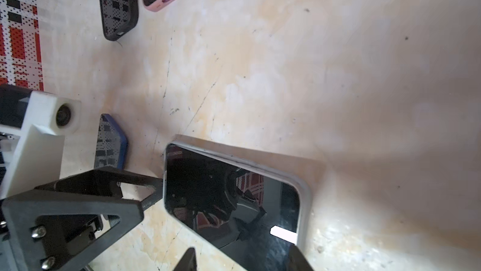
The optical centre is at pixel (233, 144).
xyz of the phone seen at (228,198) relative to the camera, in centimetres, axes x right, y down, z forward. -0.9, 4.1, 16.7
